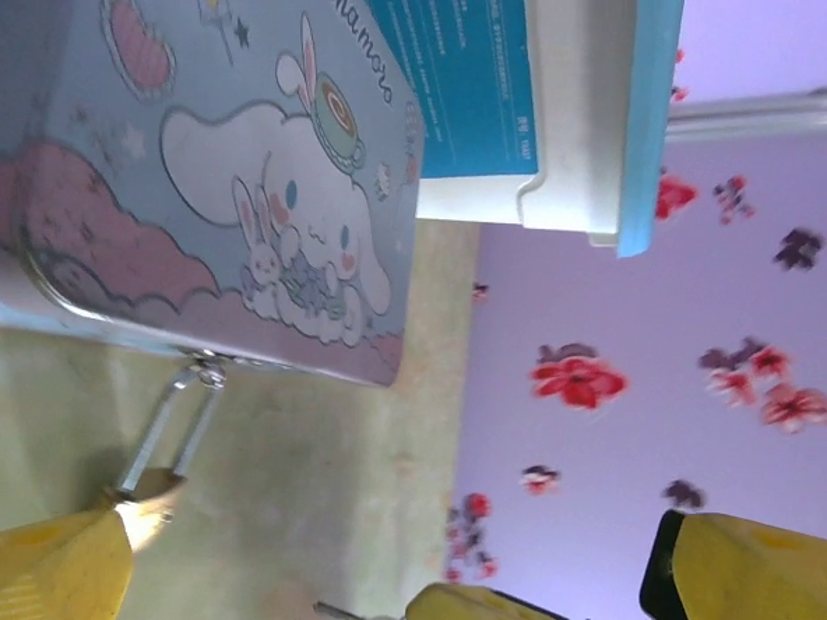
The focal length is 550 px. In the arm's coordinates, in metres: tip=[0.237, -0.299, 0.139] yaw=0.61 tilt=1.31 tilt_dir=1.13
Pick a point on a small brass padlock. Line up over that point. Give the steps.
Small brass padlock: at (144, 495)
Going straight down, the gripper lands: left of the picture
Gap right in the picture ≈ 0.051 m
Gap up in the picture ≈ -0.023 m
Picture right, in the arm's axes = (cos(yaw), sin(yaw)) = (cos(0.61), sin(0.61)) = (0.820, 0.573)
Picture up, in the arm's axes = (-sin(yaw), cos(yaw)) = (-0.573, 0.820)
Move = gap right × picture right + gap up × picture up = 0.051 × (0.820, 0.573) + (-0.023) × (-0.573, 0.820) = (0.055, 0.010) m
Target = tip + move = (0.237, -0.299) + (0.055, 0.010) = (0.292, -0.289) m
Distance to move = √(0.055² + 0.010²) = 0.056 m
Already lined up (within 0.02 m)? 0.056 ≥ 0.02, so no
